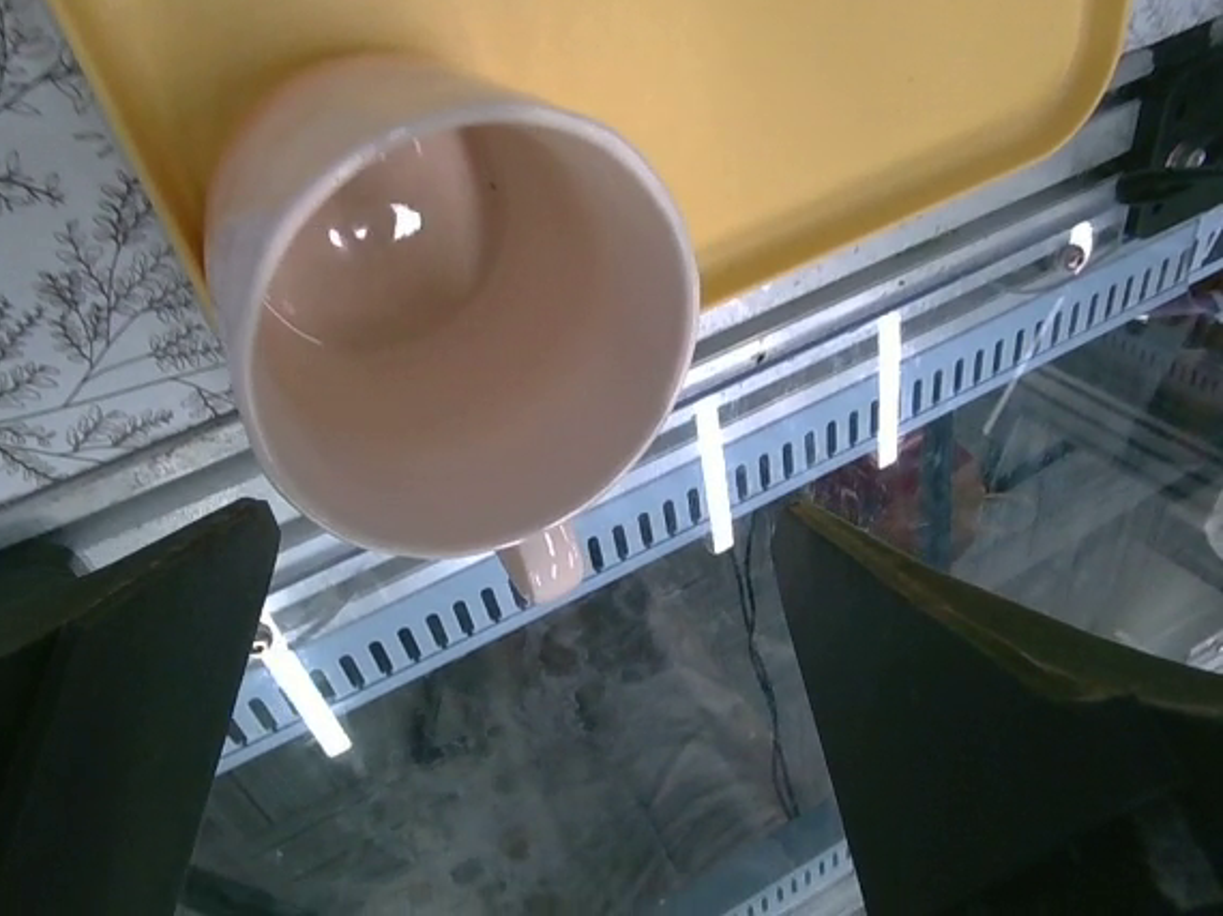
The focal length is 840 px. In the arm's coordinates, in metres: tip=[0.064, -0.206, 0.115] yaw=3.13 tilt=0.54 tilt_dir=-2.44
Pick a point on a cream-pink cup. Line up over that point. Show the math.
Cream-pink cup: at (453, 277)
Going straight down, the gripper lands at: (375, 309)
Offset right in the picture ≈ 0.022 m
Offset up in the picture ≈ 0.006 m
Picture right, in the arm's axes = (cos(yaw), sin(yaw)) = (cos(3.13), sin(3.13)) = (-1.000, 0.012)
Picture up, in the arm's axes = (-sin(yaw), cos(yaw)) = (-0.012, -1.000)
Move = offset right × picture right + offset up × picture up = 0.022 × (-1.000, 0.012) + 0.006 × (-0.012, -1.000) = (-0.022, -0.006) m
Goal = tip + move = (0.064, -0.206) + (-0.022, -0.006) = (0.042, -0.212) m
Distance to move = √((-0.022)² + (-0.006)²) = 0.023 m
Lined up already (within 0.02 m)? 0.023 ≥ 0.02, so no
